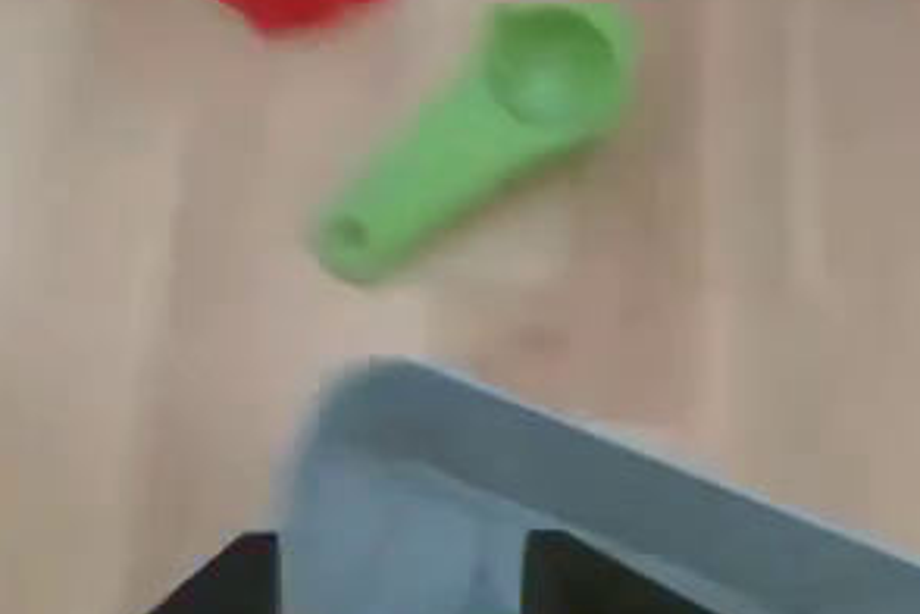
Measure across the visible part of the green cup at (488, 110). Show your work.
Actual size ~ 12.5 cm
Edges: (330, 212), (625, 23)
Size in pixels = sqrt((625 - 330)**2 + (212 - 23)**2) = 350 px
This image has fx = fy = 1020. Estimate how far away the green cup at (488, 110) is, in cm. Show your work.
Distance from the camera = focal length * actual size / size in pixels = 1020 * 12.5 / 350 = 36.4 cm
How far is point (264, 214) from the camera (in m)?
0.36
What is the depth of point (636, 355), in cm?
35.2
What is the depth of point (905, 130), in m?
0.38
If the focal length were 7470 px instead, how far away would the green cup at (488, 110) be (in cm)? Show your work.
Distance from the camera = focal length * actual size / size in pixels = 7470 * 12.5 / 350 = 266.8 cm
